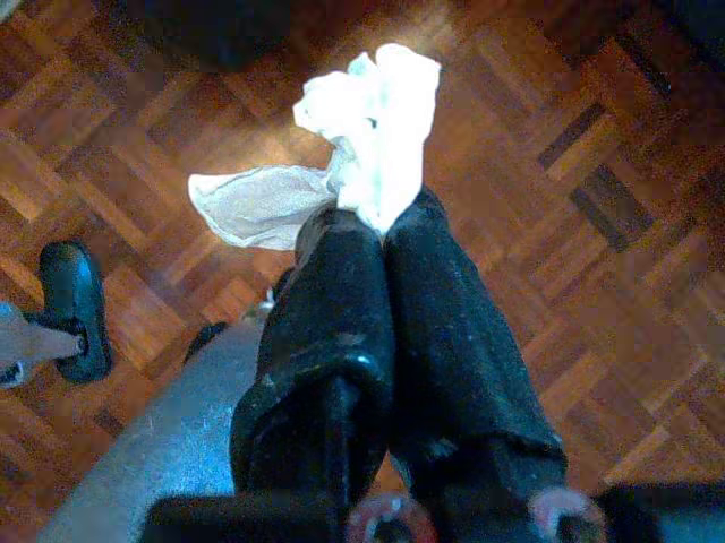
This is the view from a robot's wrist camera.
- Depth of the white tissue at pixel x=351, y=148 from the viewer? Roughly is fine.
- 77 millimeters.
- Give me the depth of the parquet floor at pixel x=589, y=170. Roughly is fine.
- 664 millimeters.
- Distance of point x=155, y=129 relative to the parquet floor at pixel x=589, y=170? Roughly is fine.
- 616 millimeters.
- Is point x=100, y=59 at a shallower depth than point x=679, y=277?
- Yep.
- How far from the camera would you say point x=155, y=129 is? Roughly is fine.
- 616 millimeters.
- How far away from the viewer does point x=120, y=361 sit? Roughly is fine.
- 651 millimeters.
